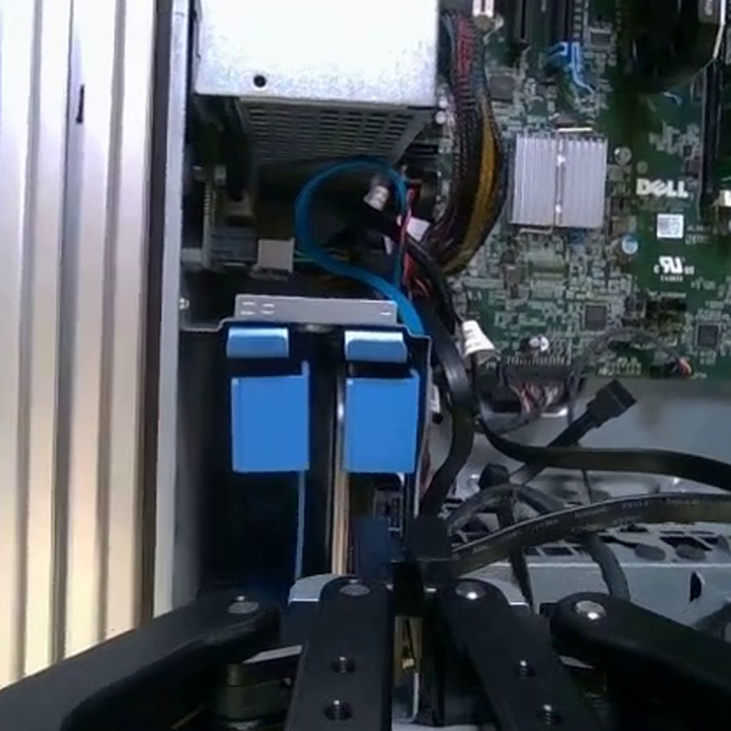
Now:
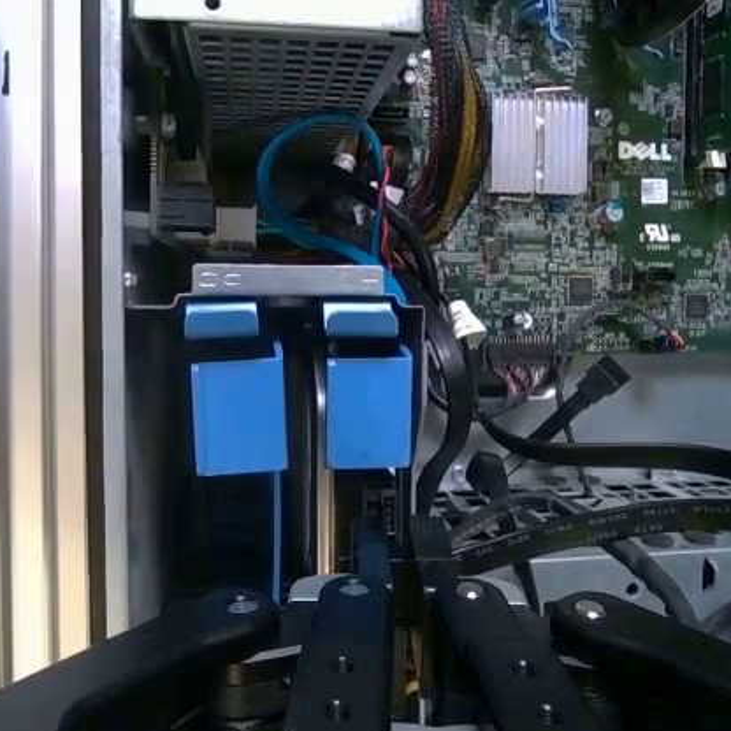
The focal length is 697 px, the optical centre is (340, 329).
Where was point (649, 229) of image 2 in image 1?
[663, 261]
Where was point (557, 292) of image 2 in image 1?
[573, 318]
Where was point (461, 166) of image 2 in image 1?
[478, 205]
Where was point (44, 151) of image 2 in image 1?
[111, 176]
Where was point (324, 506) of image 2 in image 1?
[340, 505]
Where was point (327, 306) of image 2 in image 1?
[348, 334]
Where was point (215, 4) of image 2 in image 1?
[262, 82]
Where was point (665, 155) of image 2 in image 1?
[681, 192]
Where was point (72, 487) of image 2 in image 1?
[124, 477]
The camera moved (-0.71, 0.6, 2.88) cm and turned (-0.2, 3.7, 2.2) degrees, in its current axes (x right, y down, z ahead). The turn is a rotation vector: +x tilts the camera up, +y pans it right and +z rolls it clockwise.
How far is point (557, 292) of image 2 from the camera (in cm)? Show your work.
Match in image 1: (573, 318)
Lens distortion: small
Corrected for the turn = (573, 318) rotated by (0.2, -3.7, -2.2) degrees = (523, 308)
Disparity in x = 523 − 557 = -34 px
Pixels from centre = 523 − 340 = 183 px
Depth = (focal length × move right − pixels from centre × move ahead) ÷ disparity = (697 × (-0.71) − 183 × 2.88) ÷ (-34) = (-494.87 − 527.04) ÷ (-34) = -1021.91 ÷ (-34) = 30.1 cm
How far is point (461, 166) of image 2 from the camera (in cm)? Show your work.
Match in image 1: (478, 205)
Lens distortion: small
Corrected for the turn = (478, 205) rotated by (0.2, -3.7, -2.2) degrees = (427, 199)
Disparity in x = 427 − 461 = -34 px
Pixels from centre = 427 − 340 = 87 px
Depth = (focal length × move right − pixels from centre × move ahead) ÷ disparity = (697 × (-0.71) − 87 × 2.88) ÷ (-34) = (-494.87 − 250.56) ÷ (-34) = -745.43 ÷ (-34) = 21.9 cm
